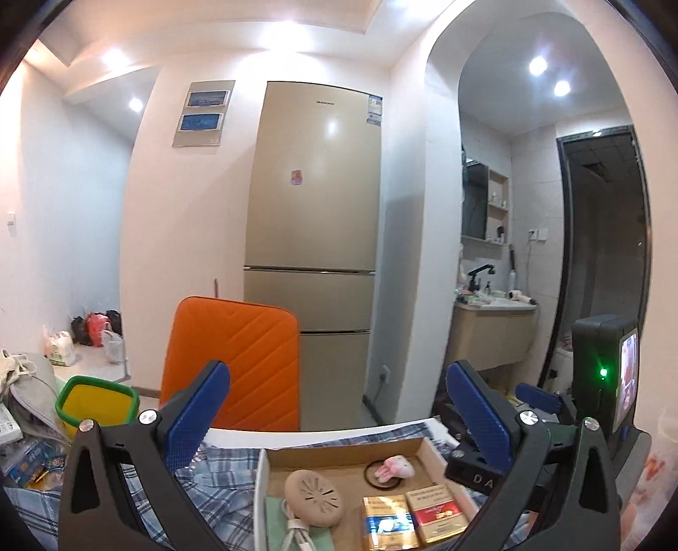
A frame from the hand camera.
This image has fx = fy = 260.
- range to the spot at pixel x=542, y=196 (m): 1.51
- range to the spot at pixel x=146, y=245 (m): 1.24
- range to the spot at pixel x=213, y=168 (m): 1.28
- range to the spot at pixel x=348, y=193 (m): 0.98
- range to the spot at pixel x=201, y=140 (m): 1.23
